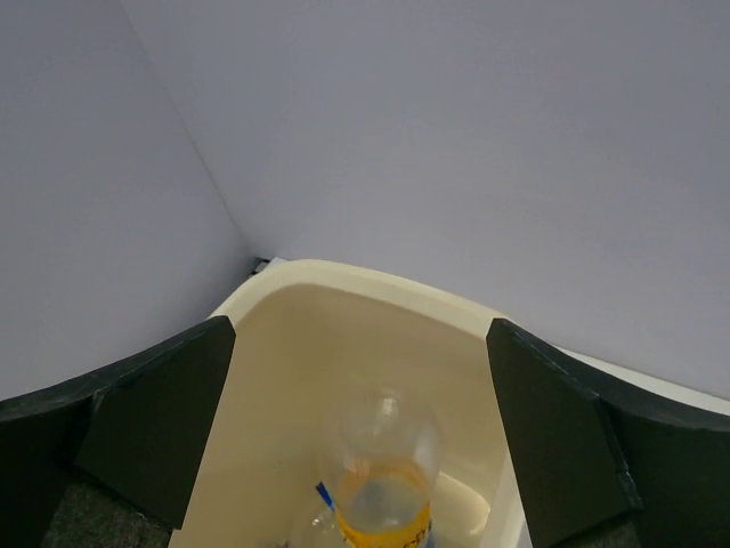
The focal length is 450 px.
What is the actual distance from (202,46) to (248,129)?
0.308ft

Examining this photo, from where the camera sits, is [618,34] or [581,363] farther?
[618,34]

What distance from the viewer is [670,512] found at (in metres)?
0.059

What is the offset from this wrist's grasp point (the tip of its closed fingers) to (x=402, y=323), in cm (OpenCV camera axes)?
(2.2, 1.3, 12.5)

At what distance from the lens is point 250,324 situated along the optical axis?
0.939 feet

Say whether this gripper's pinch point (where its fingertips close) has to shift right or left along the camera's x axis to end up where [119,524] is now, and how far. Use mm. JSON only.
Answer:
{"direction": "left", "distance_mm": 45}

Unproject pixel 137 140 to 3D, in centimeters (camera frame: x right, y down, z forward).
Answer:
(-27.8, -15.2, 52.0)

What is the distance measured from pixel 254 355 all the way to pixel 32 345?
1.127 ft

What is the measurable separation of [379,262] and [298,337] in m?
0.265

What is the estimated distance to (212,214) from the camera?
640mm

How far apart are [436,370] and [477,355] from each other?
5.2 cm

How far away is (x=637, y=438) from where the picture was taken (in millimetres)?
63

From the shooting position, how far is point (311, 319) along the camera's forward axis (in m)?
0.307

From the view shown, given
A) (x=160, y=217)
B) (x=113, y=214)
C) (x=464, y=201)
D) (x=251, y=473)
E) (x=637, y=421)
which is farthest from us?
(x=160, y=217)

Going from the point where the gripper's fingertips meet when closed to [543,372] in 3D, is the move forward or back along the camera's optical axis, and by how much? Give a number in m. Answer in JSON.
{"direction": "back", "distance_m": 0.050}

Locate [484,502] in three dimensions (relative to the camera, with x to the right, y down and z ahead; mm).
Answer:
(100, 213, 408)

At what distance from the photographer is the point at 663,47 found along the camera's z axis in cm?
26.0

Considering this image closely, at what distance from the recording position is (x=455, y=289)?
529 mm

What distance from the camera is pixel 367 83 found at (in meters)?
0.382

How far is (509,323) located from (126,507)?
106 mm

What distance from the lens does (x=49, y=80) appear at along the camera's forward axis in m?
0.431

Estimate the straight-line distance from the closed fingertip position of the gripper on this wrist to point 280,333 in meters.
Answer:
0.169

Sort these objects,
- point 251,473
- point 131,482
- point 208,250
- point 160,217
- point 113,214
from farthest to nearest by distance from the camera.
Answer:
point 208,250 > point 160,217 > point 113,214 > point 251,473 > point 131,482

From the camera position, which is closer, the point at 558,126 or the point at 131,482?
the point at 131,482

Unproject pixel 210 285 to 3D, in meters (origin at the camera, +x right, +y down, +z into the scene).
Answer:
(-0.247, 0.023, 0.671)

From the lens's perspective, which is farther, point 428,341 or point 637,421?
point 428,341

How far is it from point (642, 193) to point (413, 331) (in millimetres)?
208
